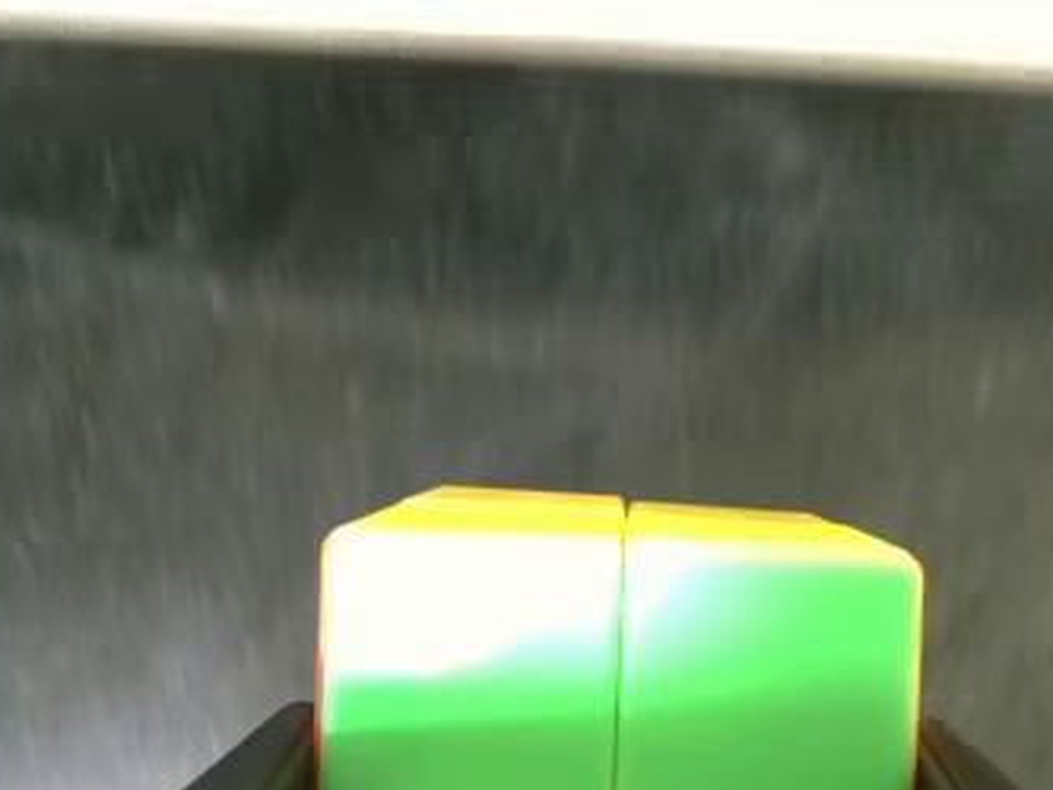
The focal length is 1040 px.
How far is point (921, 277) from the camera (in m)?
0.25
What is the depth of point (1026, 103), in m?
0.26
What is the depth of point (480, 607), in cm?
8.5
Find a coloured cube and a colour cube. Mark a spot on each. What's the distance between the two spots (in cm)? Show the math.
Coloured cube: pixel (467, 693), depth ≈ 8.4 cm
Colour cube: pixel (623, 674), depth ≈ 8.4 cm
Offset in the image plane ≈ 1.3 cm
Depth offset = 8.4 - 8.4 = 0.0 cm
Total distance = sqrt(offset in the image plane^2 + depth offset^2) = sqrt(1.3^2 + 0.0^2) = 1.3 cm
